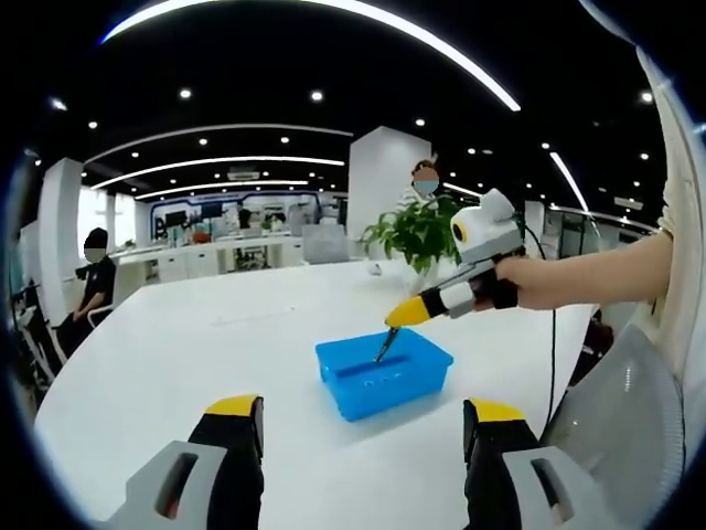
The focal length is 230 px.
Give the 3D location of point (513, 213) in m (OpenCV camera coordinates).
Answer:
(0.170, -0.084, 0.220)

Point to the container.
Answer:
(386, 381)

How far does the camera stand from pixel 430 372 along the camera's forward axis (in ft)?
0.933

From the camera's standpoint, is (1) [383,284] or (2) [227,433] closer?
(2) [227,433]

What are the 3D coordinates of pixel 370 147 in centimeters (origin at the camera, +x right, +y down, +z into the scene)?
(6.3, -208.8, 304.1)

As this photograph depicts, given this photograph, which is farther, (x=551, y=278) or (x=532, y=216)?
(x=532, y=216)

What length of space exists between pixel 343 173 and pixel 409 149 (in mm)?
2228

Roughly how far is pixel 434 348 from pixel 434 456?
0.169m

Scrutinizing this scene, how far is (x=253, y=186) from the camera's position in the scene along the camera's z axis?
4.382 meters

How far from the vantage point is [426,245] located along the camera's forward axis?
2.321ft

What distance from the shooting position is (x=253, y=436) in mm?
67

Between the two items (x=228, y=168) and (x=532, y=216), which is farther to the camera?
(x=532, y=216)

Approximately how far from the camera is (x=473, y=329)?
0.506 m

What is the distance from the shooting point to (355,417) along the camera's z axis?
25.0cm

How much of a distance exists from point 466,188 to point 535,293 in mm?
5242

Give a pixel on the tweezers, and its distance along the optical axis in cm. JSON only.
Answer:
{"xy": [385, 347], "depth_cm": 26.6}

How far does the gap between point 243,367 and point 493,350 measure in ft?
1.548

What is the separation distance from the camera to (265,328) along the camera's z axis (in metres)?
0.483

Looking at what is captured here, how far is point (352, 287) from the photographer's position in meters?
0.823
